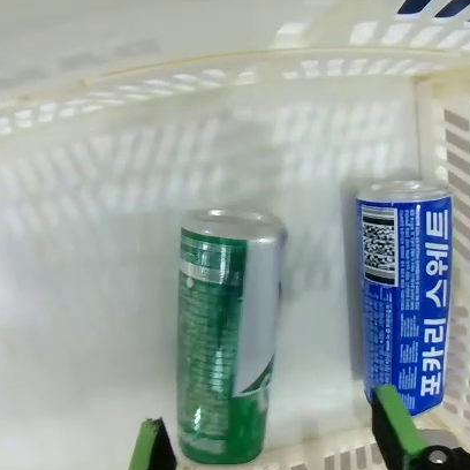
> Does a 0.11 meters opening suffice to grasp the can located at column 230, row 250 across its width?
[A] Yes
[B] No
[A]
